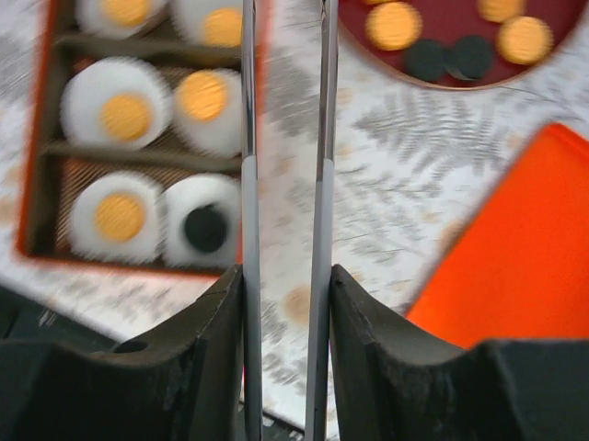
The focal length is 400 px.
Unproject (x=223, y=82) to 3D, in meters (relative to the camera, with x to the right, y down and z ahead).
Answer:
(-0.071, -0.137, 0.395)

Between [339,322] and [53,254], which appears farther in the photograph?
[53,254]

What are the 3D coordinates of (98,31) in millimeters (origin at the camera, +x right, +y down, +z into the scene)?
(-201, -194, 405)

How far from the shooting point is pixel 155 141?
1.312 ft

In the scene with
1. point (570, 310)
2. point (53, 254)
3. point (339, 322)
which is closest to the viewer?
point (339, 322)

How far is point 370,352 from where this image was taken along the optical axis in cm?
7.3

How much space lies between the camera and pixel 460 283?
0.401 meters

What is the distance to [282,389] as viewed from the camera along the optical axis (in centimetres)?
39.1

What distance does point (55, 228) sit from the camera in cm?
38.8

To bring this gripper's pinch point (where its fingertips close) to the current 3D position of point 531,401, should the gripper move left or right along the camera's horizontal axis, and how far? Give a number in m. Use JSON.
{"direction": "right", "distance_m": 0.021}

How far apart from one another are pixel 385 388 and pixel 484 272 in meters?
0.388

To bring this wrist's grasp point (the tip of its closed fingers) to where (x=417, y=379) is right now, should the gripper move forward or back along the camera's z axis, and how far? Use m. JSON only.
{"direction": "back", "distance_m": 0.103}

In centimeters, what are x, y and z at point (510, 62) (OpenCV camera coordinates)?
(22.4, -16.4, 41.4)

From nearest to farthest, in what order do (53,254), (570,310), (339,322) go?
(339,322), (53,254), (570,310)

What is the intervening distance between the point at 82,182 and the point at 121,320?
14.5cm

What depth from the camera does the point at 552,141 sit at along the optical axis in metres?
0.415

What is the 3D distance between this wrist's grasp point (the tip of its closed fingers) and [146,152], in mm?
266

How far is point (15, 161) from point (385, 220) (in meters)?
0.383

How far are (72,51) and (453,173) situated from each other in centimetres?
39.7

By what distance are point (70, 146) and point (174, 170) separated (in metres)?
0.095

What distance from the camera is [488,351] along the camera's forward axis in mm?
36

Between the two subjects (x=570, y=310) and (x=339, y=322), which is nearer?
(x=339, y=322)

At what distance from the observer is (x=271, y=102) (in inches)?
16.23

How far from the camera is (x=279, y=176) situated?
407mm

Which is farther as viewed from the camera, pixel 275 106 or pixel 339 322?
pixel 275 106

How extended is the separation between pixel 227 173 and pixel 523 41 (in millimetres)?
330

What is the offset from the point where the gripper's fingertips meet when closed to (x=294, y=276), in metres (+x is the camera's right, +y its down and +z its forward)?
(0.002, 0.036, 0.251)
